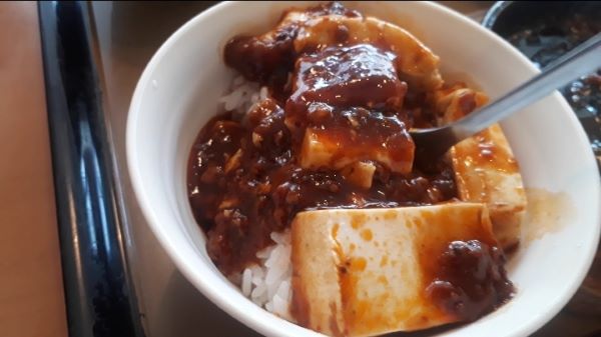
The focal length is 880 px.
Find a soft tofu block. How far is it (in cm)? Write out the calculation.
Location: (492, 181)
Opposite edges: (474, 136), (517, 244)
Size in the image = √((517 − 474)² + (244 − 136)²) = 116 px
True size ≈ 3.2 cm
Depth = focal length × true size / size in the image = 880 × 3.2 / 116 = 24.3 cm
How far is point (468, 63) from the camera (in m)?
0.273
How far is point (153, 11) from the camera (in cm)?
32.8
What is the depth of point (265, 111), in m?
0.242
